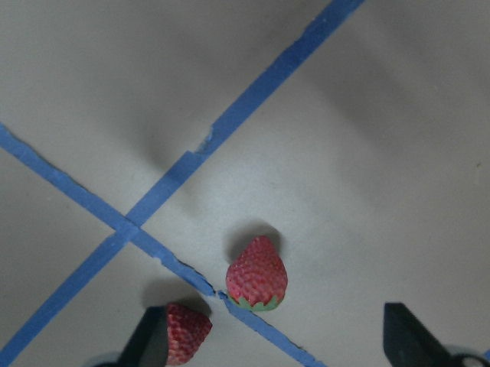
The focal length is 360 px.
For my lab report, what is the width of the strawberry at column 256, row 277? about 0.03 m
Give me the range from the camera to the strawberry at column 256, row 277. about 0.17 m
